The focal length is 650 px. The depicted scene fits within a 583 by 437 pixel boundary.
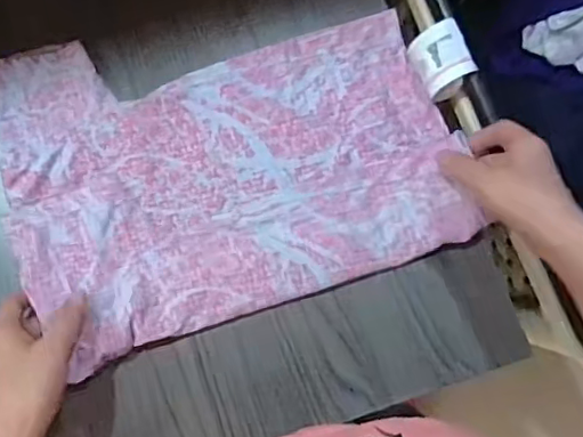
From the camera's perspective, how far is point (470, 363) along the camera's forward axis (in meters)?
0.613

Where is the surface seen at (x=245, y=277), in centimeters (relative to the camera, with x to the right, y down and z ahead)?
(-4.2, 5.3, 58.5)

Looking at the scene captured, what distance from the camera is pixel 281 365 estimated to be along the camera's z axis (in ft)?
1.953

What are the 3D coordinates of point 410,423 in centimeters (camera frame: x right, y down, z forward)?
(6.5, 11.5, 38.3)

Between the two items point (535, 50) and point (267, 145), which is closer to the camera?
point (267, 145)

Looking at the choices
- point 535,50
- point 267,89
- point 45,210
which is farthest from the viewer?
point 535,50

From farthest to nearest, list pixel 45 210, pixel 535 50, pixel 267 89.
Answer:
pixel 535 50 → pixel 267 89 → pixel 45 210

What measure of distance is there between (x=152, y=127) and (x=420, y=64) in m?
0.266

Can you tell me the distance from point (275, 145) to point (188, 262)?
142mm

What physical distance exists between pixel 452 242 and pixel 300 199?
0.143 meters

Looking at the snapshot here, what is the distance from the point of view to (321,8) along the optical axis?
26.55 inches

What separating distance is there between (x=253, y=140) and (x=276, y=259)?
11.9cm

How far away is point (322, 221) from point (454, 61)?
19.4 centimetres

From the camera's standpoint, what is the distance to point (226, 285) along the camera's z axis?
22.84 inches

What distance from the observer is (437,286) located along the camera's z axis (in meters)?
0.625

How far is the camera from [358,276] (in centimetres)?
60.6

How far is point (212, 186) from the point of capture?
0.612 m

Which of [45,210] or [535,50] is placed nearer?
[45,210]

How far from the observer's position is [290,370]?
0.596 meters

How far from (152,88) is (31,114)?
0.120 metres

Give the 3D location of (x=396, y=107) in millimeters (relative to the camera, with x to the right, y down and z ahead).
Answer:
(101, -109, 647)

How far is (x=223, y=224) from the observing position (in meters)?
0.603

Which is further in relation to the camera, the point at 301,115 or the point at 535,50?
the point at 535,50
